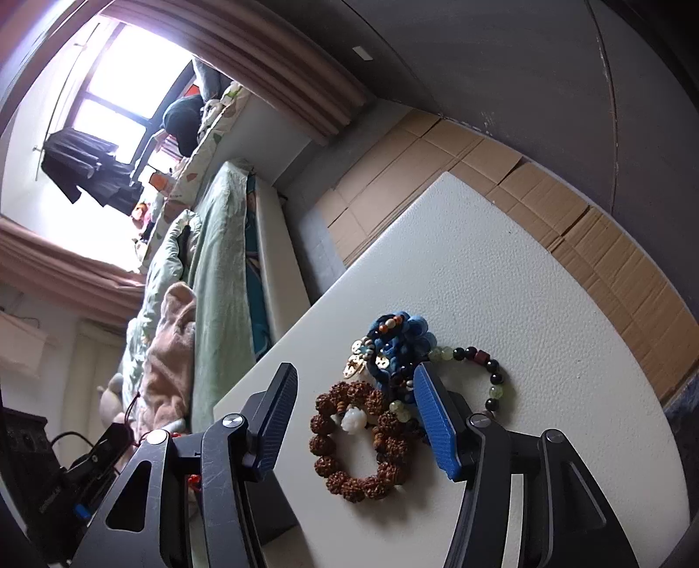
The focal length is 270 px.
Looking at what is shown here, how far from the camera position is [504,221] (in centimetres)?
14.9

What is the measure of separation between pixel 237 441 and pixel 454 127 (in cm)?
107.2

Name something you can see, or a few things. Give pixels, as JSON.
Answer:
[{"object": "brown bead bracelet", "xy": [358, 437]}]

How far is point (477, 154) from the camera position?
2.279 ft

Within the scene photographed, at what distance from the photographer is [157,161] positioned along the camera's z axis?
5.341 feet

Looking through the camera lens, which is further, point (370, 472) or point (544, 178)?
point (544, 178)

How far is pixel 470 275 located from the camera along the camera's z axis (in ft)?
0.520

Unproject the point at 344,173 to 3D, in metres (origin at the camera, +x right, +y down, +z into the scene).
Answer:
(-0.043, -0.604, 1.175)

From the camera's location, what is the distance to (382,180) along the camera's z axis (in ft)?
3.168

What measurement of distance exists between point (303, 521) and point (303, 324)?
19.5 centimetres

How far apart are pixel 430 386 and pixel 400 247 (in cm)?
13.5

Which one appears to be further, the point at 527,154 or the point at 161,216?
the point at 161,216

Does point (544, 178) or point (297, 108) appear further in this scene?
point (297, 108)

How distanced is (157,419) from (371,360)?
51.3cm

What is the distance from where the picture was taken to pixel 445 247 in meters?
0.178

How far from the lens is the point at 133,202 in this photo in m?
1.509

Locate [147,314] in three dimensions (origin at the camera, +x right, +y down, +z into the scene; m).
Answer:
(-0.739, 0.048, 0.759)

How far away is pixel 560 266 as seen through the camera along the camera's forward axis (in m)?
0.116
